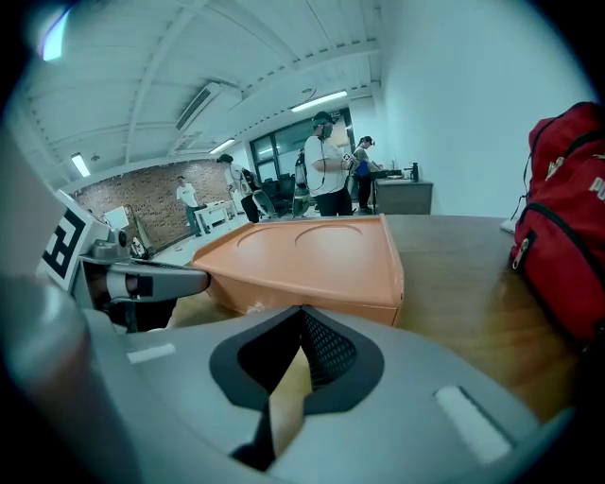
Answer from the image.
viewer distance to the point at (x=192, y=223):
3723 millimetres.
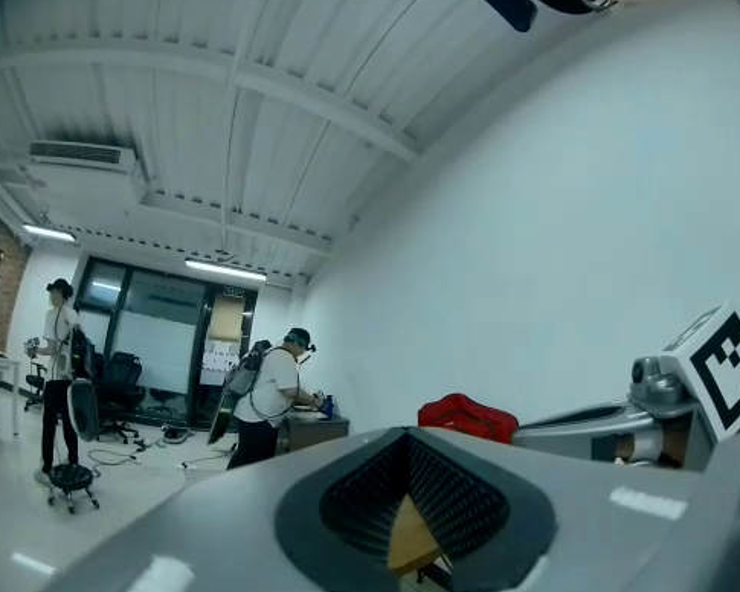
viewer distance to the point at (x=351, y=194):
2394 millimetres.
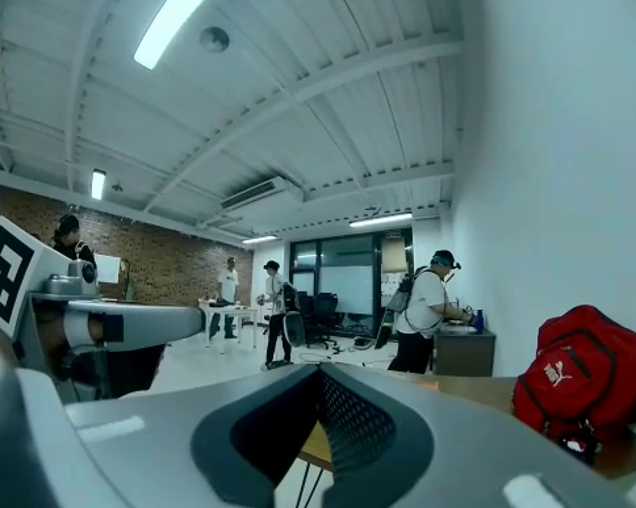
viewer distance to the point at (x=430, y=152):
2314 millimetres.
